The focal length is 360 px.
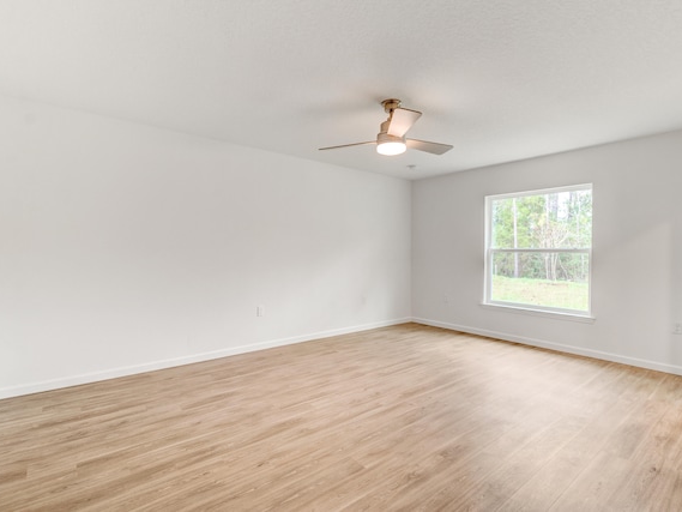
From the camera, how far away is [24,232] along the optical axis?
309 centimetres

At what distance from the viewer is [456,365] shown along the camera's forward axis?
384cm

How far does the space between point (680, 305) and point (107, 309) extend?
560cm

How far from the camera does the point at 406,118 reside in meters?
2.69

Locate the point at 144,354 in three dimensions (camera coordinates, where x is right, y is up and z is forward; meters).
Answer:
(-1.96, -0.98, 3.65)

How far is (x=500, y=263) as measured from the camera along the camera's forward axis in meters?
5.15

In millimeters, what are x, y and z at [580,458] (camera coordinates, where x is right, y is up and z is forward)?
(1406, -1187, 2082)

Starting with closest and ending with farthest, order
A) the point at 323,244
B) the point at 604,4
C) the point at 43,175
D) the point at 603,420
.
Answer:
the point at 604,4, the point at 603,420, the point at 43,175, the point at 323,244

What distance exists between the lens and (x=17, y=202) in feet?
10.1

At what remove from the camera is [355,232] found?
217 inches

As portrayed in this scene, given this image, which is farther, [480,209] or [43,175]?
[480,209]

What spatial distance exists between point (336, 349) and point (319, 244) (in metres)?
1.47

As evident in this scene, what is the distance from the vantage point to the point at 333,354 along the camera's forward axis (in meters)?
4.28

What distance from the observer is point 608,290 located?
4042mm

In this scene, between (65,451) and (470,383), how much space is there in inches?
121

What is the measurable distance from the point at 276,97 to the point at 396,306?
13.3ft

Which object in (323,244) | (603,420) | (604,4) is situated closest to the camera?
(604,4)

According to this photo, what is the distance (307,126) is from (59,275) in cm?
262

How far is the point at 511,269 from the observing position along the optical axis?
16.5ft

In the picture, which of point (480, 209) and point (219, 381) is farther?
point (480, 209)

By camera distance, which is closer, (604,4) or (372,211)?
(604,4)

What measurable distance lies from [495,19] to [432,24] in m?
0.33

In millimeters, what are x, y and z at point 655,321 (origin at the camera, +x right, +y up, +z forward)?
(3285, -689, 3697)
